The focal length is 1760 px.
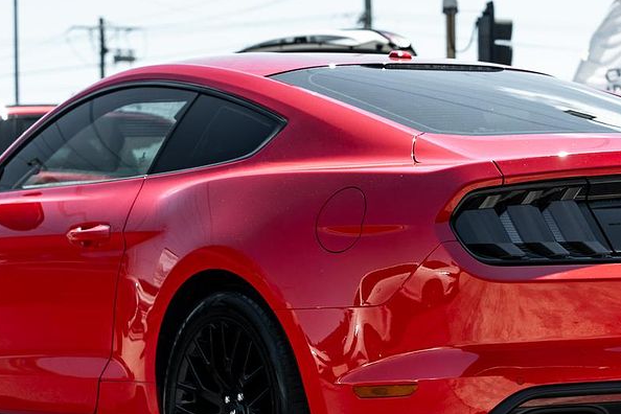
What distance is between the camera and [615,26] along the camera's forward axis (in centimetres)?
2382

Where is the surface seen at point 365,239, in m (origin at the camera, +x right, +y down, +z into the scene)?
(0.15, 0.09, 4.68)

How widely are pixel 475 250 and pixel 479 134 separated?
57 cm

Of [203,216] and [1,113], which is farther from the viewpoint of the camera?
[1,113]

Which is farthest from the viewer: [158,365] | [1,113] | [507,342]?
[1,113]

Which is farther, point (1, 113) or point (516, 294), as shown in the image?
point (1, 113)

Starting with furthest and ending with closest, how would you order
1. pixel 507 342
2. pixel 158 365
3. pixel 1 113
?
1. pixel 1 113
2. pixel 158 365
3. pixel 507 342

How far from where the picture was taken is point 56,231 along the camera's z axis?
5.94 m

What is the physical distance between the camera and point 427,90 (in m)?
5.52

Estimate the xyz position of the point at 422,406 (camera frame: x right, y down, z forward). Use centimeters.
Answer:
(29, 52, 456)

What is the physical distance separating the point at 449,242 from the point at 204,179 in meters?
1.12

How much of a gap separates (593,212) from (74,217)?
1973mm

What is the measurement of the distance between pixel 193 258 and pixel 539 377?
48.5 inches

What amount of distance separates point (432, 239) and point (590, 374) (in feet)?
1.75

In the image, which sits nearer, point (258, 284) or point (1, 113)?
point (258, 284)

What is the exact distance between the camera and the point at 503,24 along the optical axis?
16666 millimetres

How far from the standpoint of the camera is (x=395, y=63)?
19.6ft

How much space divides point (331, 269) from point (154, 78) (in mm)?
1529

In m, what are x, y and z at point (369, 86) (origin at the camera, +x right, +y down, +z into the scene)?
(0.18, -0.38, 5.51)

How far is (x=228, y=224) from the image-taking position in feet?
16.8

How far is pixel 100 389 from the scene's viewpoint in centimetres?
571

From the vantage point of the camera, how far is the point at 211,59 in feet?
19.7

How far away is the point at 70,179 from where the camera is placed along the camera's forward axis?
20.7ft
